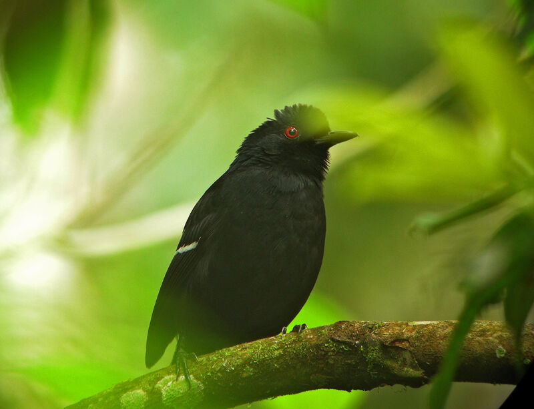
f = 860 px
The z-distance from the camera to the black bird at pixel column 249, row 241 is 37.1 centimetres.
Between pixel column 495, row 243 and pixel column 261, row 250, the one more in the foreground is pixel column 495, row 243.
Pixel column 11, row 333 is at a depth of 20.0 centimetres.
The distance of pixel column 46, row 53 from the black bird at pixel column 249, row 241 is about 17.8 centimetres.
